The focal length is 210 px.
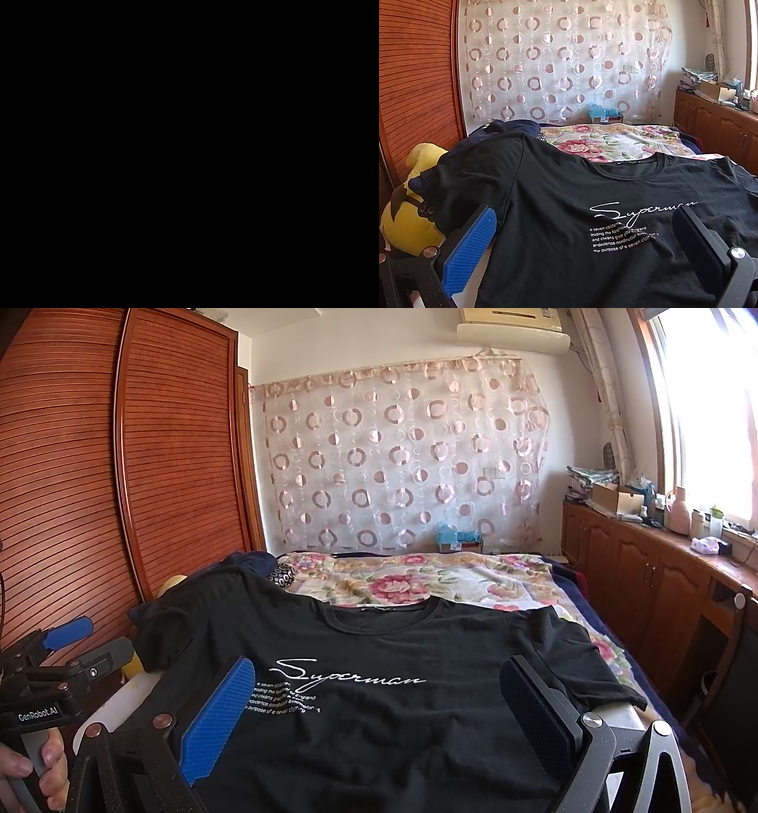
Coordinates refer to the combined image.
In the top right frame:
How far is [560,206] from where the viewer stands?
0.324 meters

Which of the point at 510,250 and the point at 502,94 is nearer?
the point at 510,250

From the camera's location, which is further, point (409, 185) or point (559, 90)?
point (559, 90)

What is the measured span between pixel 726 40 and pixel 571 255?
2.362 metres

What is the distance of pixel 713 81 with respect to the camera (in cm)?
159.1

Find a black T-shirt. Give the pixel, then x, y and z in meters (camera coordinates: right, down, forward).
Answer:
[588,227], at (0.029, 0.108, 0.294)

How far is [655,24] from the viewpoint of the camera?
5.640 ft

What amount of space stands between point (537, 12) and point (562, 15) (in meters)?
0.247

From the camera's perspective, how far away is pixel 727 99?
1.375 m

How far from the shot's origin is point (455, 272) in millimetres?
67

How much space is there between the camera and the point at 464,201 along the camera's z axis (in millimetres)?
262

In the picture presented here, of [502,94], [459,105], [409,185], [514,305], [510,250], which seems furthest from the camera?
[502,94]

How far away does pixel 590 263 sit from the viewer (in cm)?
23.3

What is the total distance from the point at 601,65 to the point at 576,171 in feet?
5.847

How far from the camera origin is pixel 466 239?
0.081 m

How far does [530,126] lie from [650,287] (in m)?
0.378

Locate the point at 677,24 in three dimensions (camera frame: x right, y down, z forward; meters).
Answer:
(1.149, -1.398, 1.716)

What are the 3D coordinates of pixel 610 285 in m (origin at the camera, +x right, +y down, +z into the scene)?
(0.045, 0.149, 0.201)

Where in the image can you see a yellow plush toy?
[408, 224]
